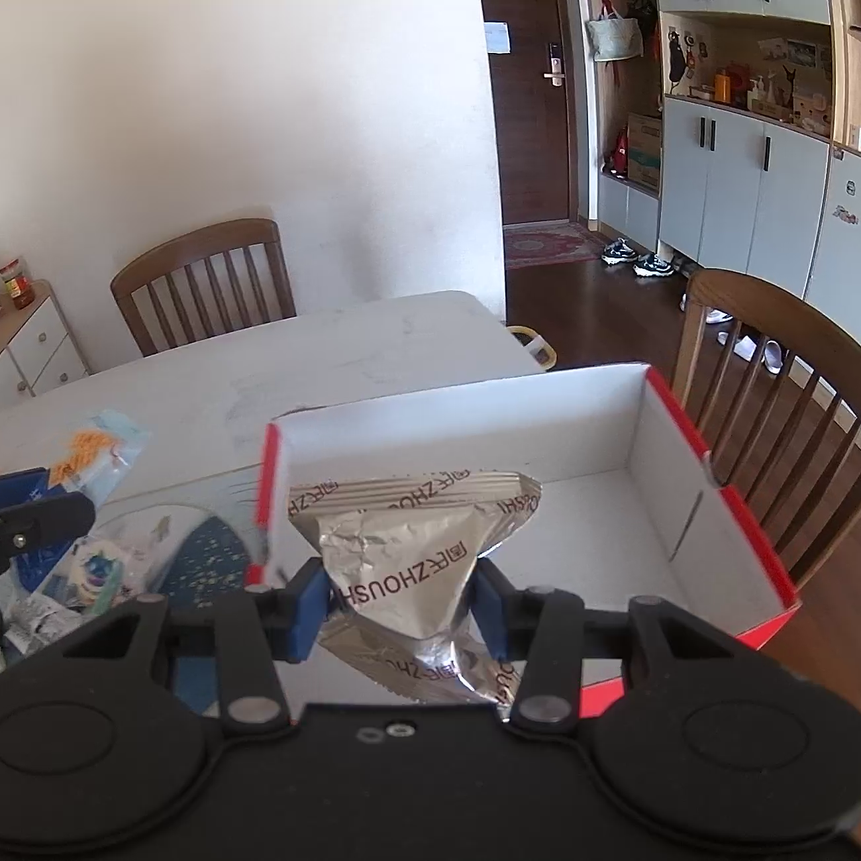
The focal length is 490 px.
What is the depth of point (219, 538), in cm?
40.4
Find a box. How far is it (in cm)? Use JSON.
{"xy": [646, 130], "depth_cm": 190.8}
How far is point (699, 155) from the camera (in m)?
1.616
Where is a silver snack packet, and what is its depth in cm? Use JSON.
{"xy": [399, 545], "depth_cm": 13.9}
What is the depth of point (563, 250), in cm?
255.9
